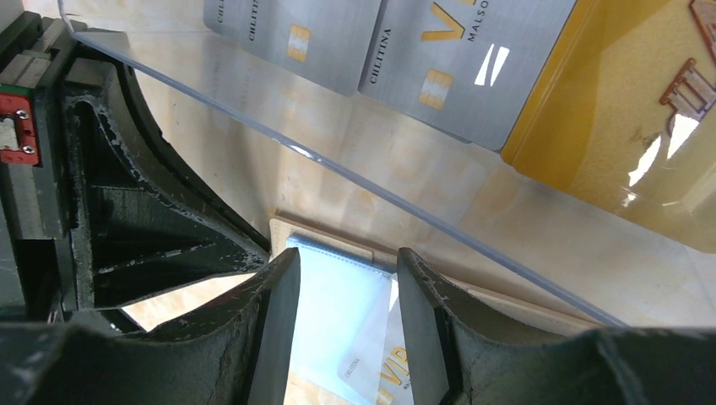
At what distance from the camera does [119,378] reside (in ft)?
0.131

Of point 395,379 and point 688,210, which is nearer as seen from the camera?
point 688,210

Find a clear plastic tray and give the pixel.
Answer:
(339, 168)

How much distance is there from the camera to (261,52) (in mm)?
140

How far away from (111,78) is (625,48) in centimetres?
14.1

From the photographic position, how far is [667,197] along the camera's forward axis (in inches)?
3.60

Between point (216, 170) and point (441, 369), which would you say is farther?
point (216, 170)

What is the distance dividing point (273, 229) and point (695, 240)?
0.547ft

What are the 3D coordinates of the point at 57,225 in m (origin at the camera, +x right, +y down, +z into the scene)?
(-0.094, 0.006, 0.113)

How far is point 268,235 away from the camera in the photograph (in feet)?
0.655

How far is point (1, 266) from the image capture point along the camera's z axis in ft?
0.366

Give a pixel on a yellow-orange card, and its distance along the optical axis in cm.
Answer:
(608, 127), 9.2 cm

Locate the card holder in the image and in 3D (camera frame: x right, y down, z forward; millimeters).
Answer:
(333, 295), at (-12, 45, 180)

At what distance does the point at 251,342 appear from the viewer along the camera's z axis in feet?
0.256

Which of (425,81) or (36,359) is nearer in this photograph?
(36,359)

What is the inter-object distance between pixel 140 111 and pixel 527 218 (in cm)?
14.7

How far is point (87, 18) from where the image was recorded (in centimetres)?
20.9

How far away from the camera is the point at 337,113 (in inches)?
5.92

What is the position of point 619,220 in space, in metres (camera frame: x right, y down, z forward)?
(0.083, 0.005, 0.114)

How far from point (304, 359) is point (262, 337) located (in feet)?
0.451
